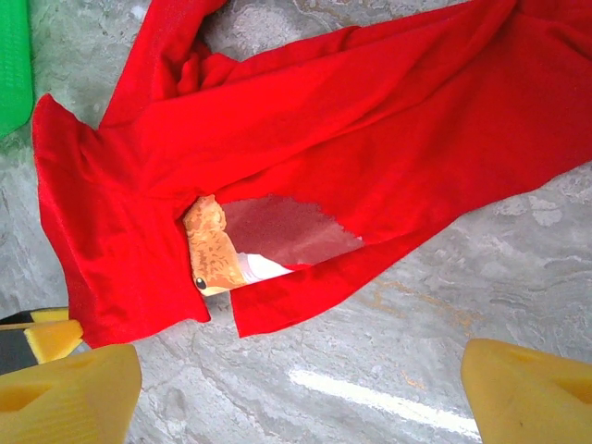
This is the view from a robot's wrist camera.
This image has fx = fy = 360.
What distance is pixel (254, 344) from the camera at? I'd estimate 0.277 m.
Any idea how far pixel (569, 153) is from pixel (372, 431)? 0.193 m or so.
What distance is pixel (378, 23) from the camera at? Estimated at 0.227 m.
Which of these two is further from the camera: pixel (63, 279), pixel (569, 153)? The more distant is pixel (63, 279).
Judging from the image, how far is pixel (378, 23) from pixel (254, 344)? Best guess: 0.241 m.
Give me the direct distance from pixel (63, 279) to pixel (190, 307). Estimated: 0.251 m.
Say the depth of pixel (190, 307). Roughly 0.286 m from the viewpoint.
